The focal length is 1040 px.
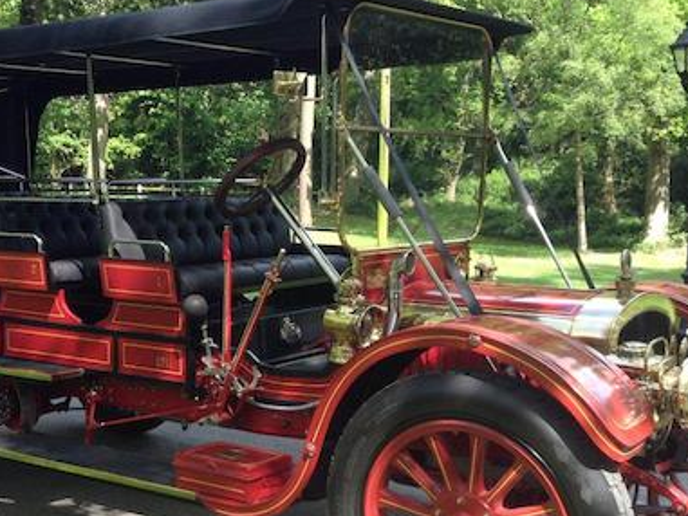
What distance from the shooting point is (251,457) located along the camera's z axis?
150 inches

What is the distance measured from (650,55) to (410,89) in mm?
17907

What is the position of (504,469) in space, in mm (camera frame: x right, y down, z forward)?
(517, 685, 3369)

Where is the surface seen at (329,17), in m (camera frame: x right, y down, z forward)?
(-0.06, -0.86, 3.78)

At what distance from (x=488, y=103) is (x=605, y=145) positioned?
953 inches

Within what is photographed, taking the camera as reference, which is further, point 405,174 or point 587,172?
point 587,172

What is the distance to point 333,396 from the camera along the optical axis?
349cm

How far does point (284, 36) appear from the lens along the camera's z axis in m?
4.54

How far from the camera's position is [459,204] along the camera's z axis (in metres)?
4.68

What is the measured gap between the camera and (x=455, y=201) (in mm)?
4684

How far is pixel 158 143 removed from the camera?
21.7 ft

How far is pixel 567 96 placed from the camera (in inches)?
853

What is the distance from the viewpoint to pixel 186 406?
169 inches

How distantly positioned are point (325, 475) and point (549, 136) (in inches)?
765

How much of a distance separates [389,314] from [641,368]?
0.86 meters

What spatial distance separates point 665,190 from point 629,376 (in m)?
25.3

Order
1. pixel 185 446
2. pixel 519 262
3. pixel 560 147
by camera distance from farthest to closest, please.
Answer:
pixel 560 147, pixel 519 262, pixel 185 446

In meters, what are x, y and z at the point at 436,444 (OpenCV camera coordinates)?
(0.29, 0.59, 3.30)

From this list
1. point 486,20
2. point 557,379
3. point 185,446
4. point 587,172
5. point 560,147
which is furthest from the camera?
point 587,172

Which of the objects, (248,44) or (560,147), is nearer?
(248,44)

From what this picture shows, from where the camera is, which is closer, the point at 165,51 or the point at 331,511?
the point at 331,511

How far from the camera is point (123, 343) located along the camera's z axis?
14.2ft

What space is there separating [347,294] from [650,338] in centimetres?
112
